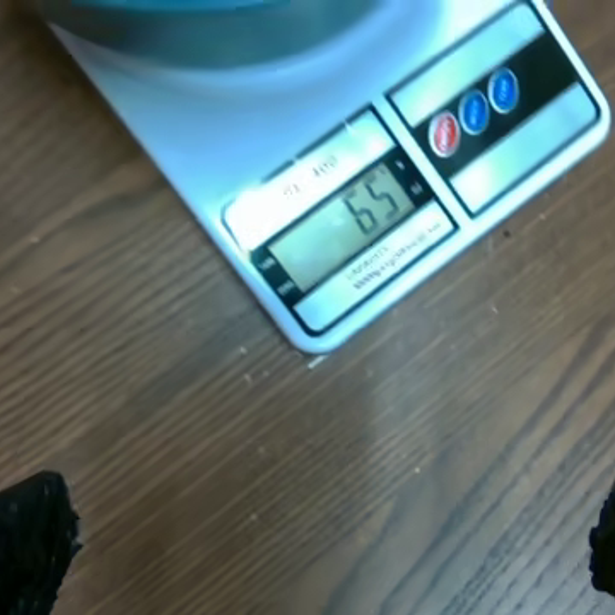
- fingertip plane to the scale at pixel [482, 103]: 15 centimetres
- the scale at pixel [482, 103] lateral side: Right
